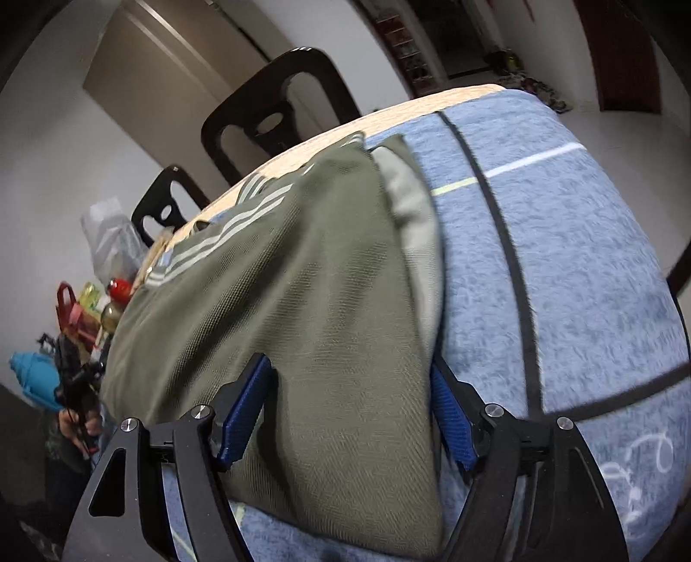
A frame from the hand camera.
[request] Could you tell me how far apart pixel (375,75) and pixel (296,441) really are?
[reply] 186.4 cm
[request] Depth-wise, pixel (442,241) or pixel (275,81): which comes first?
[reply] pixel (442,241)
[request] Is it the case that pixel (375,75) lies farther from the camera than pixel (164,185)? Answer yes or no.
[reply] yes
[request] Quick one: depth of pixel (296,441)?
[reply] 9.7 cm
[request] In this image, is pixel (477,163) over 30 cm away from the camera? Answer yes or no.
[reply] no
